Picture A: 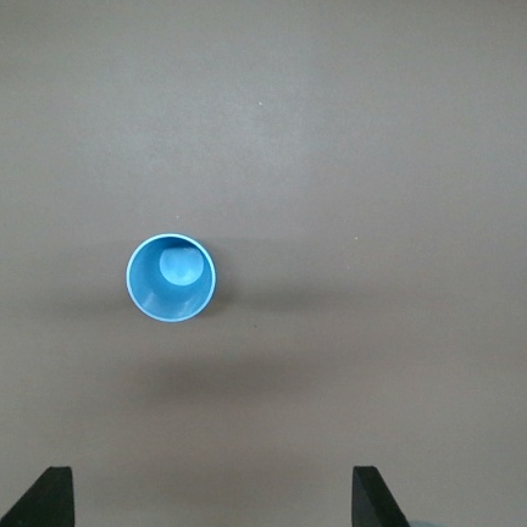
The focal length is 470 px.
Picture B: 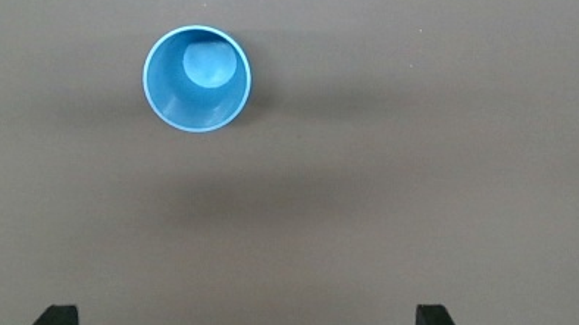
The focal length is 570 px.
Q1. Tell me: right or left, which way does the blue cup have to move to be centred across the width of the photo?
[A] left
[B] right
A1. B

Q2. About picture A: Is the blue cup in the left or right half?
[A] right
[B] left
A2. B

